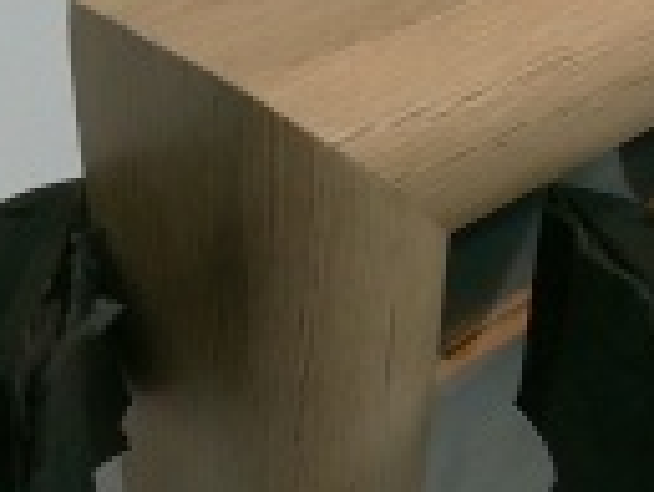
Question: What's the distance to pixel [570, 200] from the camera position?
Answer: Roughly 0.093 m.

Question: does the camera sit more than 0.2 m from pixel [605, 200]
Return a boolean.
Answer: False

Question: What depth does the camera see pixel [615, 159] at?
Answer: Roughly 0.107 m.

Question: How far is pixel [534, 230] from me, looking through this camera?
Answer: Roughly 0.100 m.

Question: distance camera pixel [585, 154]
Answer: Roughly 0.093 m.

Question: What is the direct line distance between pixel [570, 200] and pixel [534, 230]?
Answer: Roughly 0.007 m.

